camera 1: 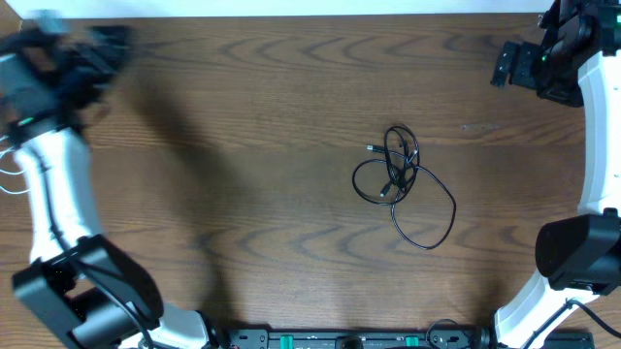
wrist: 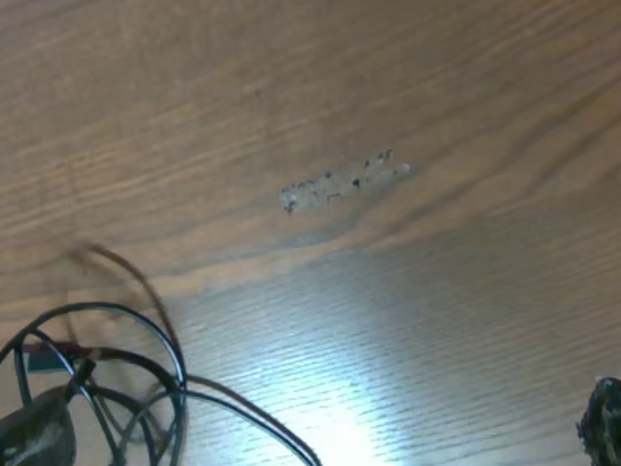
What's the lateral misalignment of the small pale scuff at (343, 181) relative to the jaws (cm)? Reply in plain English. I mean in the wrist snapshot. Probably 1.6 cm to the right.
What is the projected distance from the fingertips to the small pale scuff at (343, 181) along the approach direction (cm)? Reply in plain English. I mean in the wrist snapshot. About 23.2 cm along the axis.
